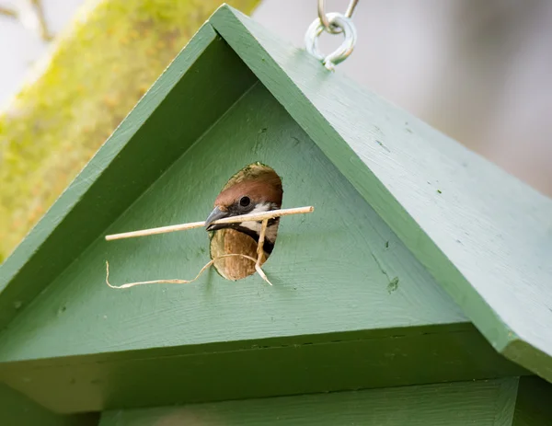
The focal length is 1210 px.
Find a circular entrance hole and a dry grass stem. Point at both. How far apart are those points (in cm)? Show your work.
Circular entrance hole: pixel (239, 236), depth ≈ 38.4 cm
Dry grass stem: pixel (220, 221), depth ≈ 32.4 cm
Difference in the image plane ≈ 0.6 cm
Depth difference = 38.4 − 32.4 = 6.0 cm
Total distance = √(difference in the image plane² + depth difference²) = √(0.6² + 6.0²) = 6.0 cm
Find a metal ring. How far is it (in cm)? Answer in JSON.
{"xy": [343, 46], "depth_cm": 34.0}
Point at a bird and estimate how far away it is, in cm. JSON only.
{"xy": [249, 203], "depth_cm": 35.5}
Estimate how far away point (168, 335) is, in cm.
31.7
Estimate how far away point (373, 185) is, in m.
0.29
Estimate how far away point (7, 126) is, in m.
0.47
